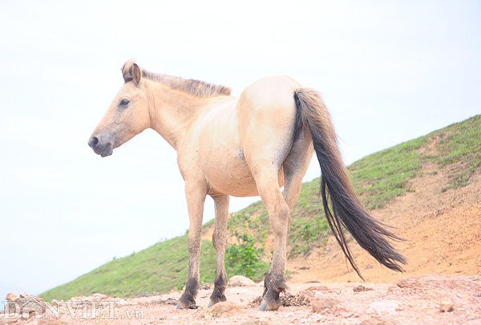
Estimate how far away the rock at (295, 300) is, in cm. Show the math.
Edges: (280, 299), (310, 300)
Physical span ≈ 32.1 cm
Span in the image = √((310 - 280)² + (300 - 299)²) = 30 px
Focal length ≈ 540 px
Distance = focal length × physical span / span in the image = 540 × 32.1 / 30 = 577.8 cm
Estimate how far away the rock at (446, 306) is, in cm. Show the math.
Edges: (438, 307), (454, 307)
Physical span ≈ 13.5 cm
Span in the image = 454 - 438 = 16 px
Distance = focal length × physical span / span in the image = 540 × 13.5 / 16 = 455.6 cm
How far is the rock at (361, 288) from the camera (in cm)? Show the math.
Edges: (353, 290), (372, 288)
Physical span ≈ 28.1 cm
Span in the image = √((372 - 353)² + (290 - 288)²) = 19 px
Distance = focal length × physical span / span in the image = 540 × 28.1 / 19 = 798.6 cm
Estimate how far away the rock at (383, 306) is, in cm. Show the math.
Edges: (368, 307), (399, 305)
Physical span ≈ 27.5 cm
Span in the image = √((399 - 368)² + (307 - 305)²) = 31 px
Distance = focal length × physical span / span in the image = 540 × 27.5 / 31 = 479.0 cm
